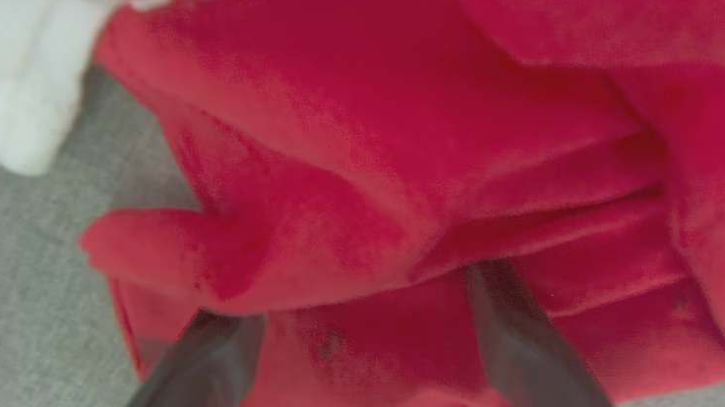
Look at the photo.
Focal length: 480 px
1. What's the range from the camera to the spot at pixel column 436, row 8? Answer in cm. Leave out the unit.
7.9
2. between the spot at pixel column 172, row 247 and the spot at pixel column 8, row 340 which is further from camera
spot at pixel column 8, row 340
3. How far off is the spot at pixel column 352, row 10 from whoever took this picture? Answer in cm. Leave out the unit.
7.8
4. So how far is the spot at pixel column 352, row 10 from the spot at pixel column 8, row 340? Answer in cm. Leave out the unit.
10.4
